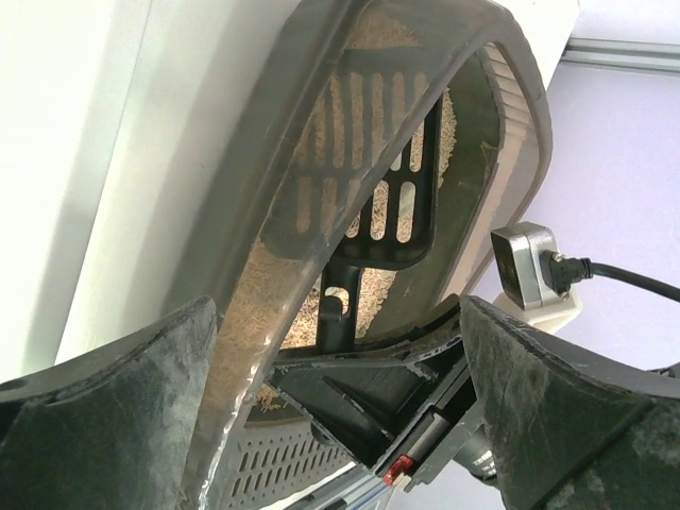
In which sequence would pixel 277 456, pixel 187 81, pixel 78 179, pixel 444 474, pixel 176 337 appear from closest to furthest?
pixel 176 337 → pixel 78 179 → pixel 187 81 → pixel 277 456 → pixel 444 474

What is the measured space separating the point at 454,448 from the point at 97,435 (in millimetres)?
177

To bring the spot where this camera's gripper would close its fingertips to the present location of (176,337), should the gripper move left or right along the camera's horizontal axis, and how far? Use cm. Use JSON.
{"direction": "left", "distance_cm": 4.4}

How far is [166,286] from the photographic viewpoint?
0.776 feet

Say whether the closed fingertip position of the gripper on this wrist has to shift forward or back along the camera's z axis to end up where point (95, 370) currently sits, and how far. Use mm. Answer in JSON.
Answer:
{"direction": "back", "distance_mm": 65}

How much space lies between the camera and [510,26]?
0.195 metres

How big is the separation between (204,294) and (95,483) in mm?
125

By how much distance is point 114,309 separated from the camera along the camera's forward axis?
8.58 inches

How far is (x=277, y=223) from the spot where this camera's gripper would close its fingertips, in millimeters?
58

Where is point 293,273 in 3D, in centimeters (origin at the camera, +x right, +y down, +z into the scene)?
(-2.2, 0.8, 18.6)

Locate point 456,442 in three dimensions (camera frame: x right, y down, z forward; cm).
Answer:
(5.7, 9.4, 20.7)

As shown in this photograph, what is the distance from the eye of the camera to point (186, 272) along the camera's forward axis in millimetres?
222

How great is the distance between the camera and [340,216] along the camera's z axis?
18.1cm

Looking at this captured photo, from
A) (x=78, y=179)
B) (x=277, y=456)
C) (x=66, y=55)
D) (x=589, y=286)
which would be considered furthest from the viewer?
(x=589, y=286)

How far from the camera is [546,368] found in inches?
3.39

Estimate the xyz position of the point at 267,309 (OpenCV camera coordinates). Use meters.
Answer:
(-0.035, 0.025, 0.189)

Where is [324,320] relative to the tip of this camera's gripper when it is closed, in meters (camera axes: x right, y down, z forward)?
(-0.008, 0.018, 0.084)

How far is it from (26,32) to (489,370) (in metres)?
0.197

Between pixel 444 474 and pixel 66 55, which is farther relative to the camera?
pixel 444 474

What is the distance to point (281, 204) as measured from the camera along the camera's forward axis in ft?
0.617

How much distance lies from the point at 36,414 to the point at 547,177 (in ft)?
2.399

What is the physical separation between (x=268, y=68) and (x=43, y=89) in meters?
0.105

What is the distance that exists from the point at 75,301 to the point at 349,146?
0.499 feet

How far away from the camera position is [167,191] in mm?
216

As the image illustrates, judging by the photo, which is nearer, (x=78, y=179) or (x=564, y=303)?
(x=78, y=179)

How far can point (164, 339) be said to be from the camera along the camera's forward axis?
0.106 meters
